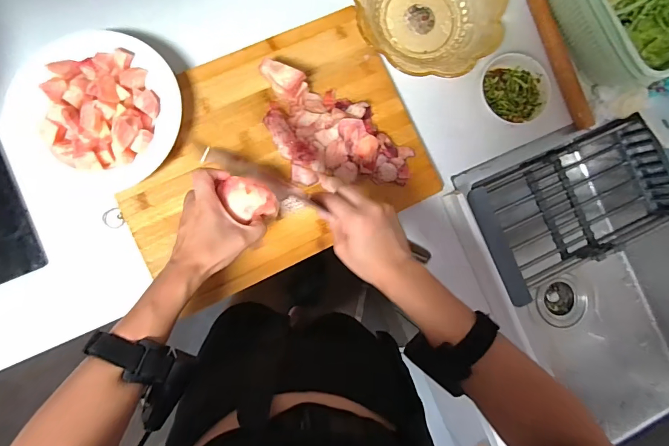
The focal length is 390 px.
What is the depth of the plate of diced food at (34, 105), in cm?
50.6
